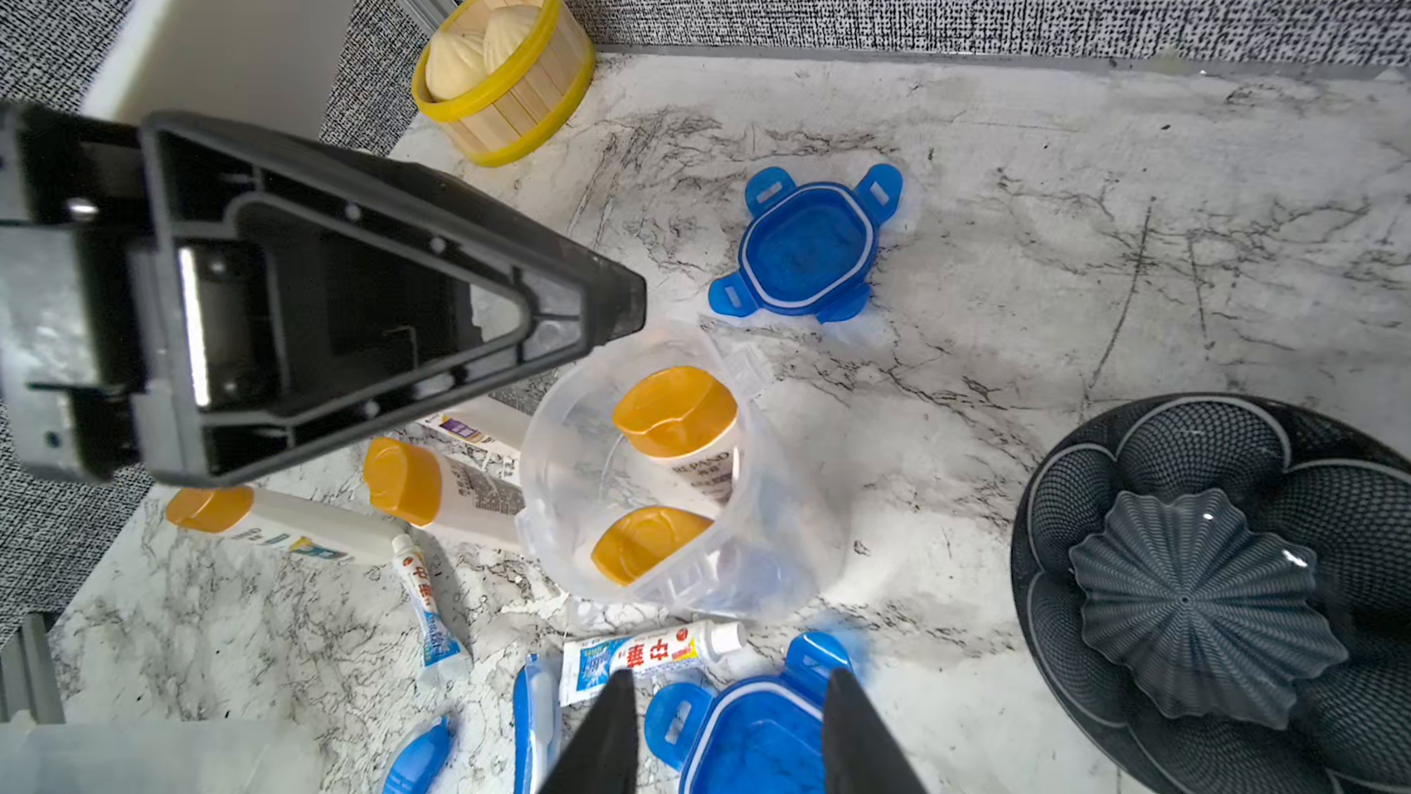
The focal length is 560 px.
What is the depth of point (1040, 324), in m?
0.275
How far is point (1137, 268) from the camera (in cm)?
26.7
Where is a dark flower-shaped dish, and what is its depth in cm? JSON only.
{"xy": [1263, 611], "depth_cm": 18.8}
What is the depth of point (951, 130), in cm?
34.0
